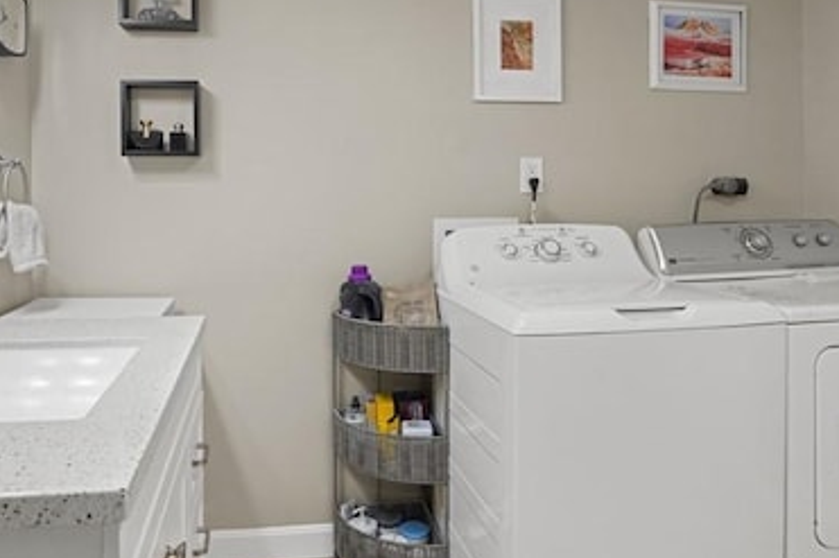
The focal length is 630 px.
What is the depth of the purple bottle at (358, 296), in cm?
210.2
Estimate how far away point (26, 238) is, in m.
1.812
